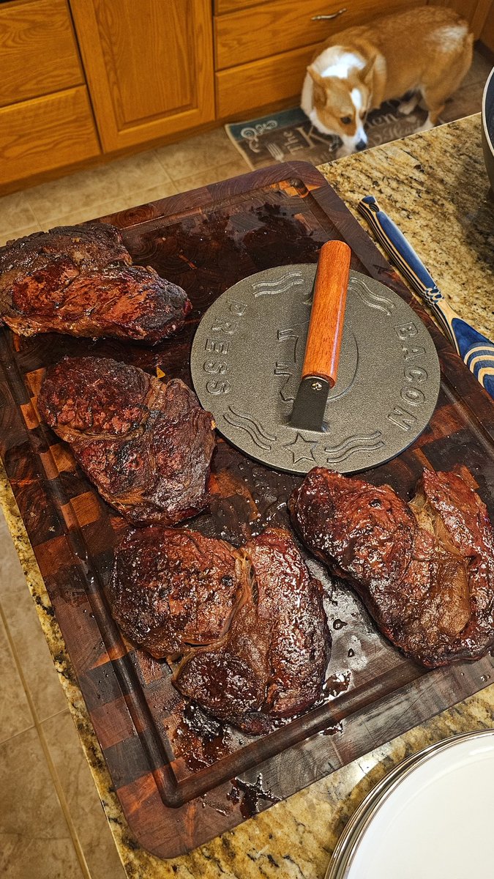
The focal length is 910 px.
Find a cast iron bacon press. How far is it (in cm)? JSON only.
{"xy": [315, 368], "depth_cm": 74.2}
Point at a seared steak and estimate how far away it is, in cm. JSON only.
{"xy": [263, 642], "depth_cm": 69.4}
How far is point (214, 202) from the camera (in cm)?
88.9
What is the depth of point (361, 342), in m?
0.810
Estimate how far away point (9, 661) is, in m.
1.100
